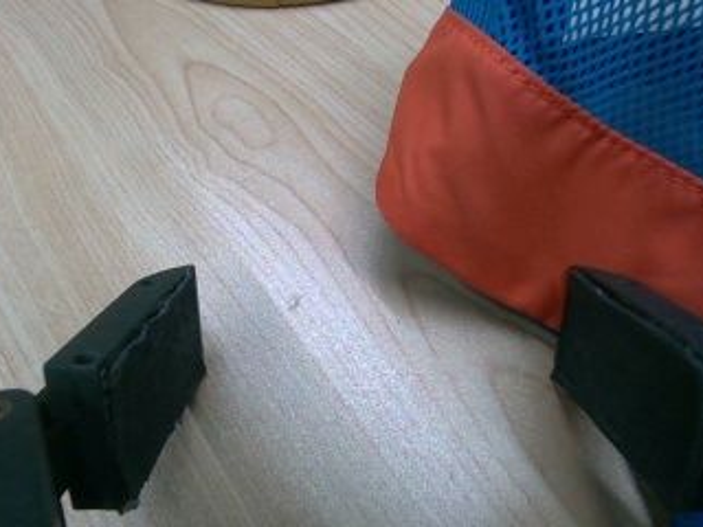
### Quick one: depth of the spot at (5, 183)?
Its depth is about 4.9 in.

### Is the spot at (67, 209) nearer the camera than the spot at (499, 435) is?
no

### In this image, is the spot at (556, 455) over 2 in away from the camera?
yes

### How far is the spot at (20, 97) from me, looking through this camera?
Its depth is about 5.6 in.

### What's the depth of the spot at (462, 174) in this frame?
About 3.6 in.

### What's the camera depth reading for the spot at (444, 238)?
Estimated at 3.8 in.

